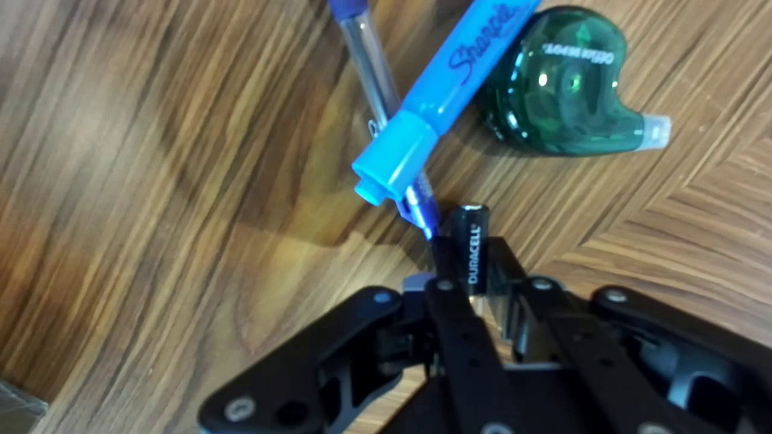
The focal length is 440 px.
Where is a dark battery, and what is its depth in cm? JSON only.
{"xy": [470, 244], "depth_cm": 15.9}
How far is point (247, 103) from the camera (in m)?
0.151
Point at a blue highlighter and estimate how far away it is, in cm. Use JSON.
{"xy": [443, 96], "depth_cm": 14.0}
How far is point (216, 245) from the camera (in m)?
0.161
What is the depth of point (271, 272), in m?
0.169
